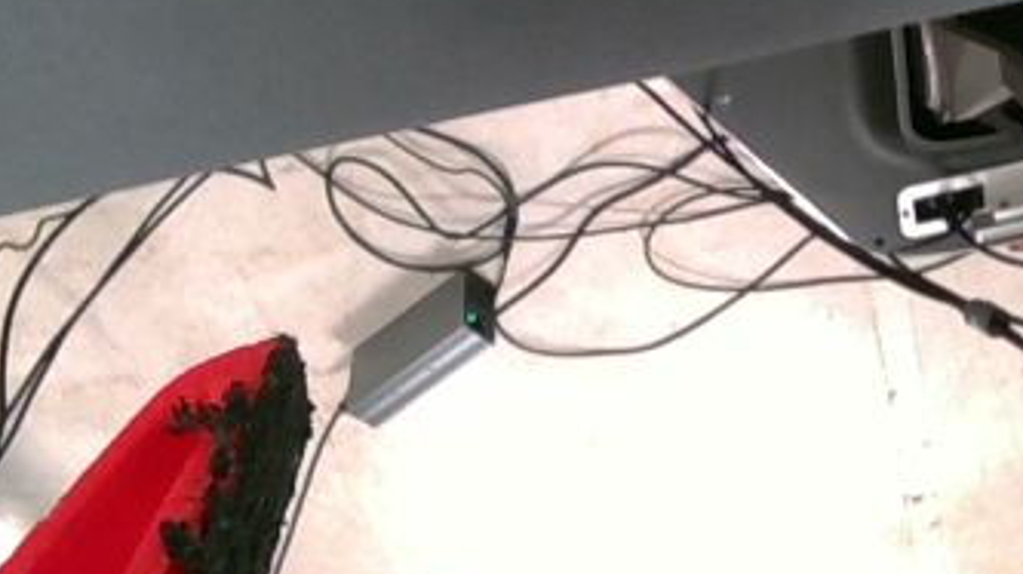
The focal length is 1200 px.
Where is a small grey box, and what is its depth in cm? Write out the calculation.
Position in the image: (419, 351)
Edge pixels: (342, 407), (496, 291)
Apparent size = √((496 − 342)² + (407 − 291)²) = 193 px
Actual size ≈ 23.6 cm
Depth = focal length × actual size / apparent size = 1200 × 23.6 / 193 = 146.7 cm
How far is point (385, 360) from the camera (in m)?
1.458
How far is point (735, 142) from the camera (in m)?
1.049
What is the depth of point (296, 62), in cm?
20.6
